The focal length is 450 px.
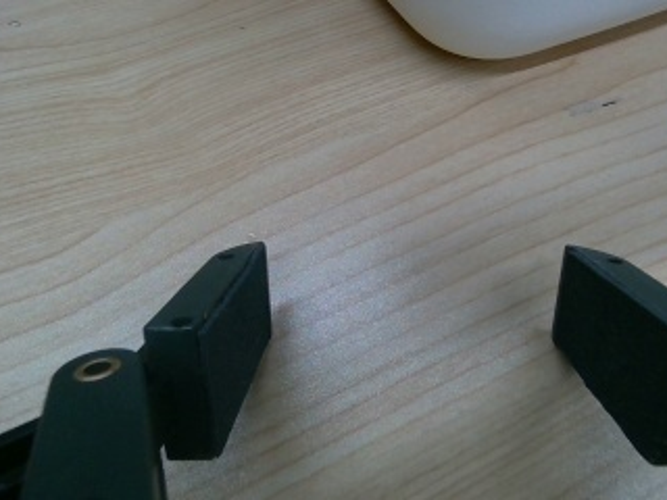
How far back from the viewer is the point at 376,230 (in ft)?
0.396

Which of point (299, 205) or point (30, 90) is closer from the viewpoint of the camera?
point (299, 205)

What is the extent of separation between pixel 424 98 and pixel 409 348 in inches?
3.21

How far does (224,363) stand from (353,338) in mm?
41

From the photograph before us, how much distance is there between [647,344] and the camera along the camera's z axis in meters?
0.063

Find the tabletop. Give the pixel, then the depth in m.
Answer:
(240, 134), 0.139 m

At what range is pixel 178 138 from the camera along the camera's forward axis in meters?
0.140

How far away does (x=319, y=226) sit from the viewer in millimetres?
122

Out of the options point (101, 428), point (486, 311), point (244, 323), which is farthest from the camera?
point (486, 311)

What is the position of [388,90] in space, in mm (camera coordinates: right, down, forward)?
(18, -52, 145)

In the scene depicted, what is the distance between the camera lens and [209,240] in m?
0.122

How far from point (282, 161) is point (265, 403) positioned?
68 mm

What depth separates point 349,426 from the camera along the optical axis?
0.098 m

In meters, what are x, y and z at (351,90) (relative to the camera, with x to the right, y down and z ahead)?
(0.006, -0.052, 0.146)

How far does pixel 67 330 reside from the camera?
0.112 m

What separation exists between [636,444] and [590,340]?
0.018 meters

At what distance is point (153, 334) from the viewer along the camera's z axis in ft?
0.217

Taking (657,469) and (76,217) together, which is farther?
(76,217)
